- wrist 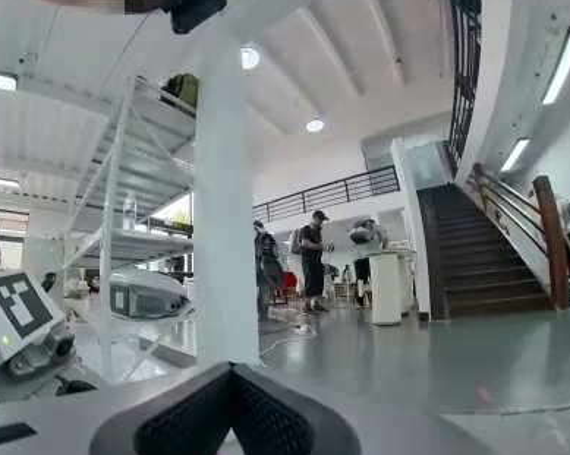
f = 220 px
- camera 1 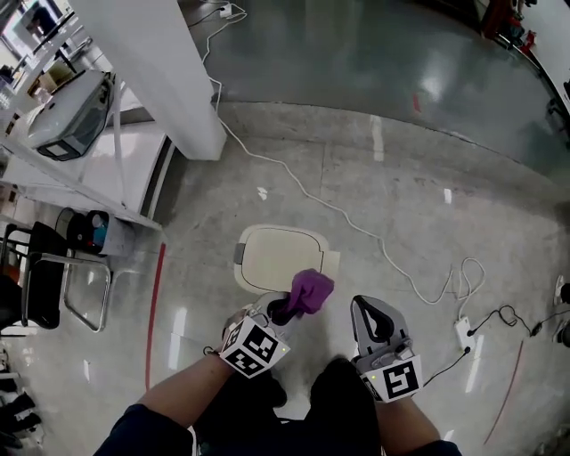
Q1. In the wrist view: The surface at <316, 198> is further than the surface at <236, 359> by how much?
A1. 6.26 m more distance.

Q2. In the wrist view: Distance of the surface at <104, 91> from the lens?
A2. Maybe 1.79 m.

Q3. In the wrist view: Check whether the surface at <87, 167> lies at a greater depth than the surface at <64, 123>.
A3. No.

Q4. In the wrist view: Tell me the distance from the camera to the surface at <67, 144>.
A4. 2.27 m, roughly.

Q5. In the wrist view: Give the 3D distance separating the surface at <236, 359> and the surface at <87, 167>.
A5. My estimate is 2.03 m.

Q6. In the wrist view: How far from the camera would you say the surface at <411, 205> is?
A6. 2.32 m, roughly.

